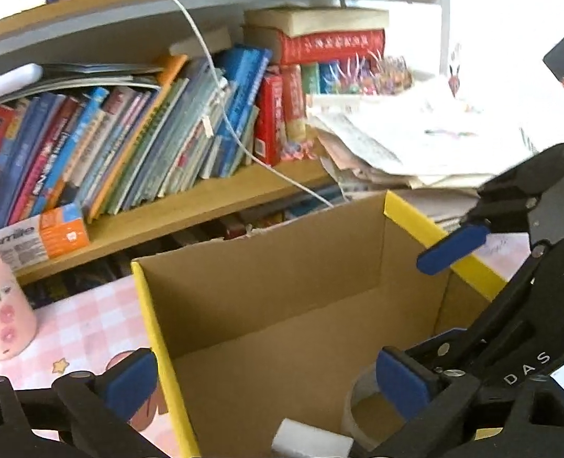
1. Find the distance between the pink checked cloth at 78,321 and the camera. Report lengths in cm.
39.4 centimeters.
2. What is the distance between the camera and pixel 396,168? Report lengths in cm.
38.1 centimeters.
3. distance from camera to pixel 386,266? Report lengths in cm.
39.5 centimeters.
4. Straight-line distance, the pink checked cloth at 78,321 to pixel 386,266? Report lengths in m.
0.346 meters.
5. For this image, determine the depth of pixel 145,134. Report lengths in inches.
19.2 inches.
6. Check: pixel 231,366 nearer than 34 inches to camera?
Yes.
